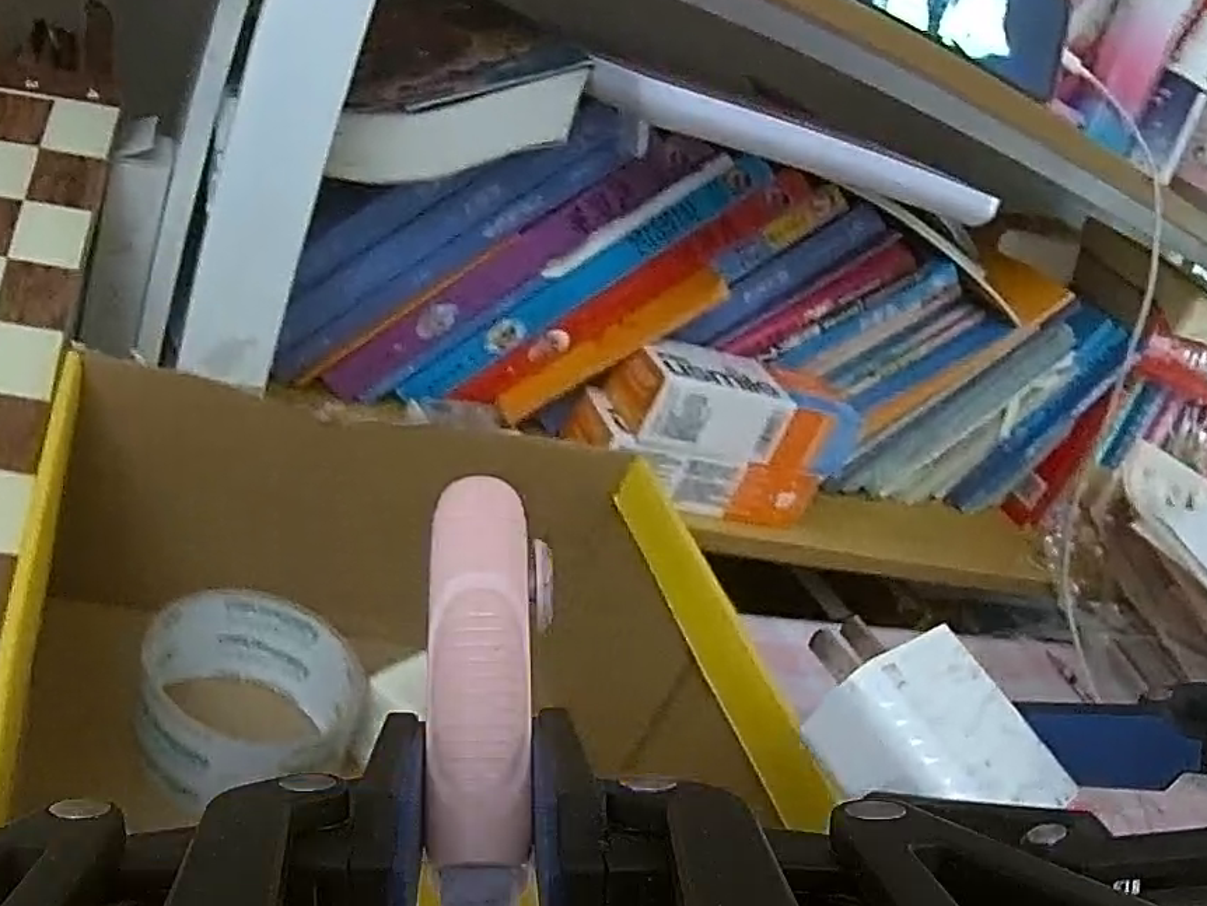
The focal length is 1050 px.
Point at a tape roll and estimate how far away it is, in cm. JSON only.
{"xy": [247, 693], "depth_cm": 40.5}
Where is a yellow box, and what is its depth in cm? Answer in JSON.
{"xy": [23, 580], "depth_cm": 25.3}
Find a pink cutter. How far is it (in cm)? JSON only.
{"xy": [478, 679], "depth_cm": 14.6}
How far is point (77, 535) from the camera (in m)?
0.395
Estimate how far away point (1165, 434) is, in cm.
82.5
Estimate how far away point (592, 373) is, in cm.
55.3
